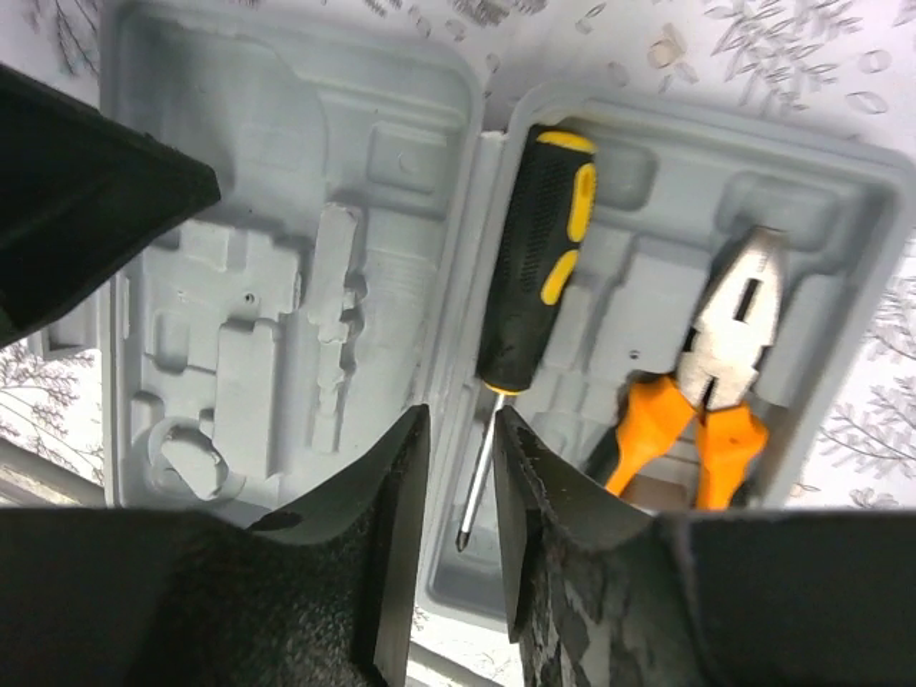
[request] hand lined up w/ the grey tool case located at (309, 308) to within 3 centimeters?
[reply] No.
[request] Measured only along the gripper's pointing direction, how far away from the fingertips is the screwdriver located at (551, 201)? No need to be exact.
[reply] Approx. 2 inches.
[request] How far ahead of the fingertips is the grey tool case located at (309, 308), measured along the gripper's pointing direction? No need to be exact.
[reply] Looks like 2 inches.
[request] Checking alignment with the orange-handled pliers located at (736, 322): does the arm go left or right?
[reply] The orange-handled pliers located at (736, 322)? right.
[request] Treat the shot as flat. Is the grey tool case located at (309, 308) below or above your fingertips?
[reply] The grey tool case located at (309, 308) appears above the fingertips in the shot.
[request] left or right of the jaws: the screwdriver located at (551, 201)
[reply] Right, that's it.
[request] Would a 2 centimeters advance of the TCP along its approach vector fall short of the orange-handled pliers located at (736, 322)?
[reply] Yes.
